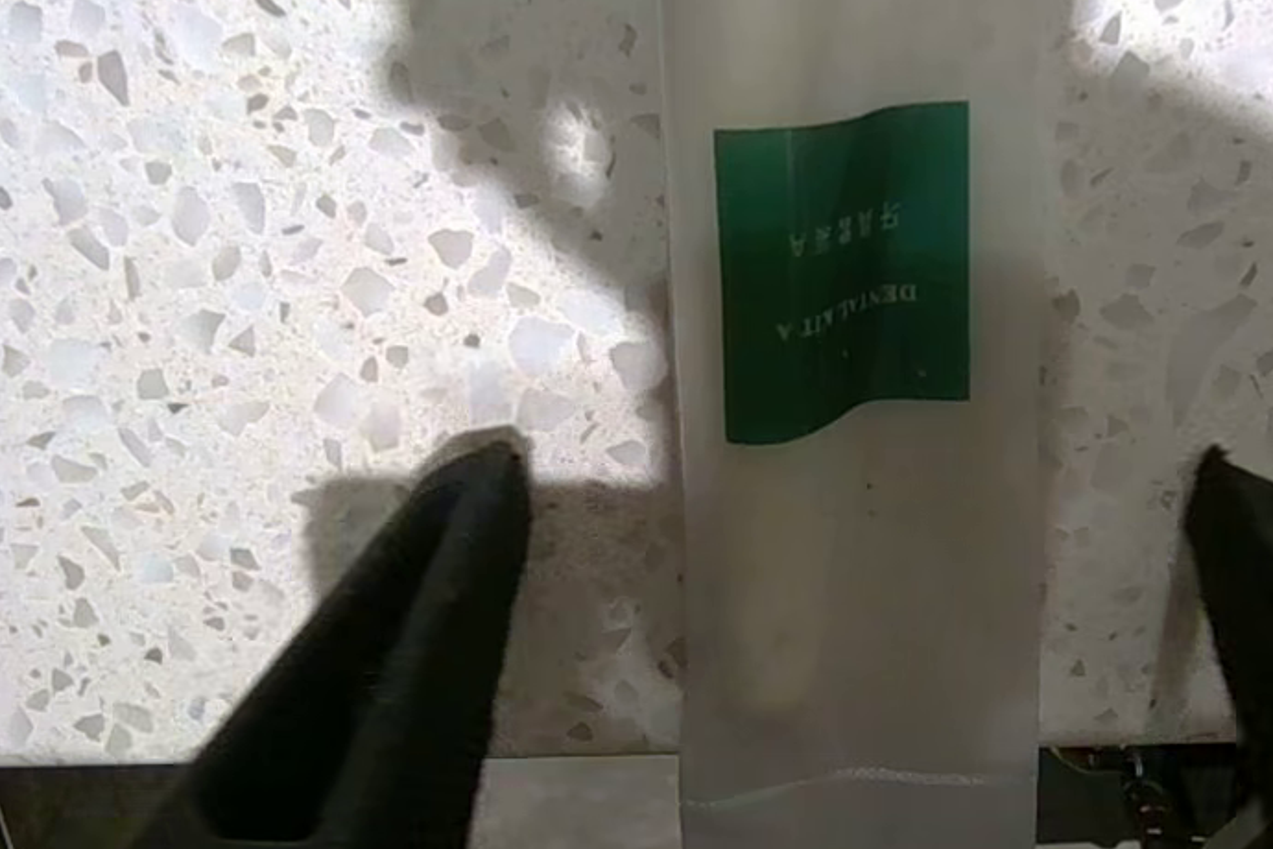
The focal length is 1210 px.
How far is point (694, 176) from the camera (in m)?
0.12
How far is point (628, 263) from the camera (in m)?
0.12
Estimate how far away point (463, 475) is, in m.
0.12
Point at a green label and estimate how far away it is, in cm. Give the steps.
Position in the image: (845, 279)
Edges: (840, 123), (852, 407)
Size in pixels = √((852 − 840)² + (407 − 123)²) = 284 px
Actual size ≈ 2.8 cm
Distance from the camera = focal length × actual size / size in pixels = 1210 × 2.8 / 284 = 11.9 cm
